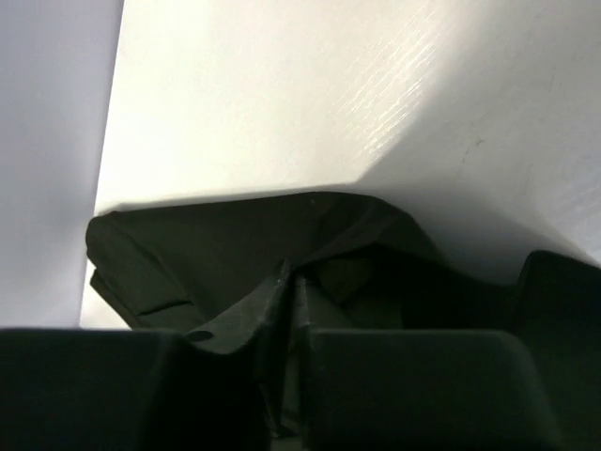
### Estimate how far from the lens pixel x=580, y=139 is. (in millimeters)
90 mm

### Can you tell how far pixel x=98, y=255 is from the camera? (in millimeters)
338 mm

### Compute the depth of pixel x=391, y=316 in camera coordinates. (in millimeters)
152 mm

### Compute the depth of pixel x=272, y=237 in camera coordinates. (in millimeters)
181 mm

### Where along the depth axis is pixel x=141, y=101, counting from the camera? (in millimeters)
200 mm

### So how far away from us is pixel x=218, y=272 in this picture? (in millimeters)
227 mm

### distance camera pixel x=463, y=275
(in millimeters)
128 mm

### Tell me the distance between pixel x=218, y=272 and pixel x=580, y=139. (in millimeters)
191 mm

